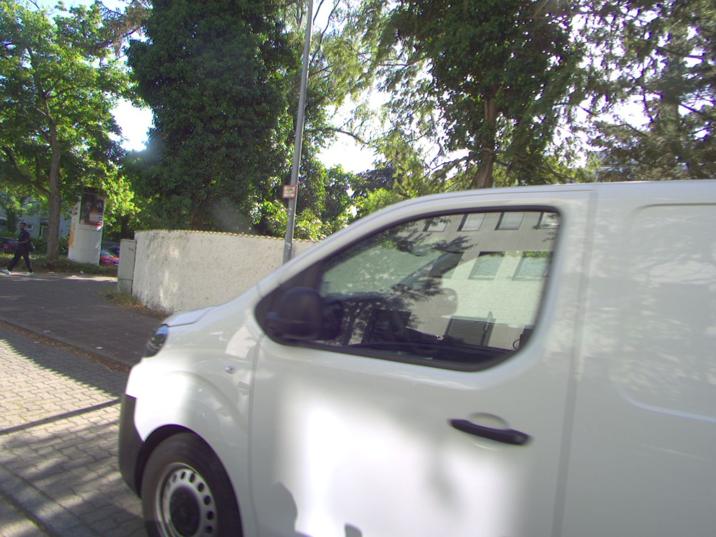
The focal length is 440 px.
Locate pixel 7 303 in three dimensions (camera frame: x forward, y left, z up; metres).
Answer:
(8.38, 6.95, -0.66)

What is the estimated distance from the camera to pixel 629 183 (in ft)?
4.20

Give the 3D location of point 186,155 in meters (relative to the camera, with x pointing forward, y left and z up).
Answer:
(10.84, 4.27, 2.69)

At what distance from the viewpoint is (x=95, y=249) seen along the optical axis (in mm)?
21208

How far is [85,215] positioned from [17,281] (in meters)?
9.56

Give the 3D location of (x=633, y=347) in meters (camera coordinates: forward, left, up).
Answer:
(1.27, -0.77, -0.21)

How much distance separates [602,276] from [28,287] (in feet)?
44.2

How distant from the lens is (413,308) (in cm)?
167

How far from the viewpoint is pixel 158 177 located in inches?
402

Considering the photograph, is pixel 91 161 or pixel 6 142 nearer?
pixel 6 142

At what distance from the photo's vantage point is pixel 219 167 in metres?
13.0

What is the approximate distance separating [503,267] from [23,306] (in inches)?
376

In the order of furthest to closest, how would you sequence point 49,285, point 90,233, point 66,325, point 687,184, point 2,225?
1. point 2,225
2. point 90,233
3. point 49,285
4. point 66,325
5. point 687,184

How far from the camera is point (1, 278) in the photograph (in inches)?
495

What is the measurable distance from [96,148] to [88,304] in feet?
40.9

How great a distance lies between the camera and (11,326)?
660 cm

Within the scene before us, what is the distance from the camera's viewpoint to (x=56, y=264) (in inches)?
653

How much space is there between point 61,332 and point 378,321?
6.42m

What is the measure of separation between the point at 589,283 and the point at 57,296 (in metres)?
11.8

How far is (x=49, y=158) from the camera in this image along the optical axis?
1828 cm

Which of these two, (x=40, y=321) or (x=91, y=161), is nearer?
(x=40, y=321)

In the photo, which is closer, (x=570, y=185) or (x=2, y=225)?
(x=570, y=185)

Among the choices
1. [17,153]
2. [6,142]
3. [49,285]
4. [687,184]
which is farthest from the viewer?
[17,153]
